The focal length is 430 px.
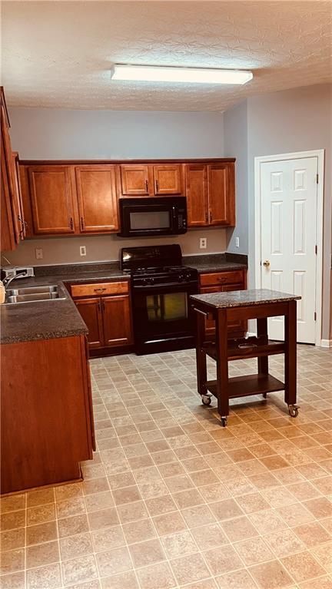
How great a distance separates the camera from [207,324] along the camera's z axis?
16.5 feet

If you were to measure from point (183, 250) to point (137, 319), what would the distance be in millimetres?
1242

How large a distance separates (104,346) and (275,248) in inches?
84.7

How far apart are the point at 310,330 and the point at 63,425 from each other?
125 inches

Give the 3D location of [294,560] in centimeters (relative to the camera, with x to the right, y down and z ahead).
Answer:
(54, 111, 180)

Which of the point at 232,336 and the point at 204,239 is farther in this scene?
the point at 204,239

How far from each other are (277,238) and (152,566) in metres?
3.61

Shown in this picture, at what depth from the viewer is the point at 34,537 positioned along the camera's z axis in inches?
79.0

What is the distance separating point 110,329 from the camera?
4.61 m

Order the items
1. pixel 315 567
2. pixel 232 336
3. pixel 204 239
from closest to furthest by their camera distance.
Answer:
pixel 315 567, pixel 232 336, pixel 204 239

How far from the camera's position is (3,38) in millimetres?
2760

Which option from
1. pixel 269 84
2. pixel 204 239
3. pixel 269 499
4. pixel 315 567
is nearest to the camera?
pixel 315 567

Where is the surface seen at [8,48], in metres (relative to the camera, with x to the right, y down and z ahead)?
(-1.07, -1.67, 2.94)

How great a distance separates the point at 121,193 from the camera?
4.75 metres

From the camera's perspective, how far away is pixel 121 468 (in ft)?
8.33

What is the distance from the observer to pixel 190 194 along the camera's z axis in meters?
5.02

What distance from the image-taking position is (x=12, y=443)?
7.52 ft

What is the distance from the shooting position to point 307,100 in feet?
14.3

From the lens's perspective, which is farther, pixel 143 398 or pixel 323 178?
pixel 323 178

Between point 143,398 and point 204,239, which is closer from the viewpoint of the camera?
point 143,398

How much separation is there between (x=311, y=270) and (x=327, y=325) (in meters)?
0.61

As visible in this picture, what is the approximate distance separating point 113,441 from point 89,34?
2.66 m

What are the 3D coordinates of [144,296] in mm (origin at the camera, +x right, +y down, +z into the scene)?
(-233, 24, 4582)
